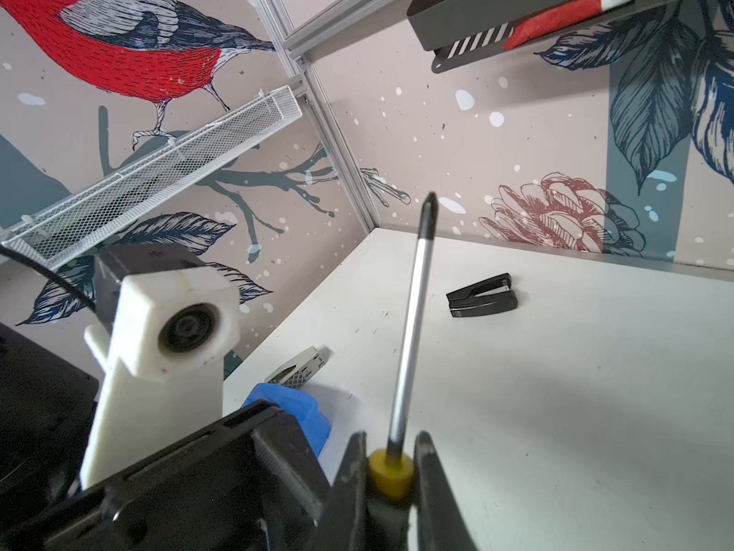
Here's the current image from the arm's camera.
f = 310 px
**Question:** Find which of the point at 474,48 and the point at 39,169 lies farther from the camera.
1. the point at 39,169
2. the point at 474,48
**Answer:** 1.

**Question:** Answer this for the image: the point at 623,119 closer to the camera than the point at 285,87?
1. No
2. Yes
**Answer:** 2.

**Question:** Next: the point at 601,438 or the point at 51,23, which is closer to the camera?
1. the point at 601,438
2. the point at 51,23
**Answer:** 1.

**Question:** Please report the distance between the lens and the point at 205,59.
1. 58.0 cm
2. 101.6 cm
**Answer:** 1.

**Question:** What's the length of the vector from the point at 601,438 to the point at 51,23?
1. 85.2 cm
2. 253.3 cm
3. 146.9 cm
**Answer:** 1.

